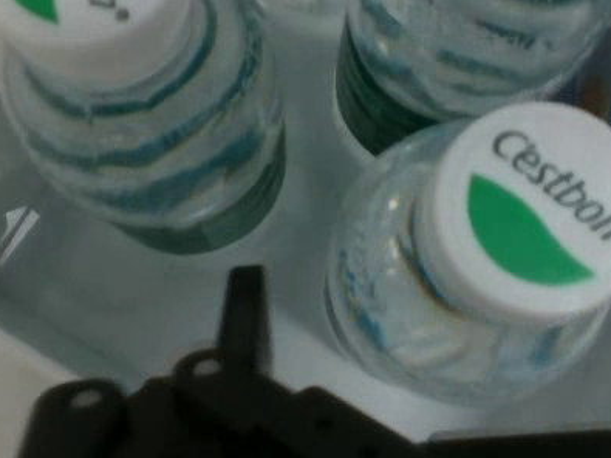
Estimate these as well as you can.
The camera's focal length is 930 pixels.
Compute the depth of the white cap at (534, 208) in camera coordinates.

The depth is 5.2 inches.

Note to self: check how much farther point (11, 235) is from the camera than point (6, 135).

2.0 inches behind.

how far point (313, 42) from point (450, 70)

Looks like 4.9 inches.

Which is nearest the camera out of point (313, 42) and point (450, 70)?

Point (450, 70) is in front.

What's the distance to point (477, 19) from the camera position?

Approximately 7.3 inches.

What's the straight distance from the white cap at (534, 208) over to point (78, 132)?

About 3.5 inches, straight-line.

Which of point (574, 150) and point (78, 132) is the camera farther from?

That would be point (78, 132).

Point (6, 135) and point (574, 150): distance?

That's roughly 7.0 inches.

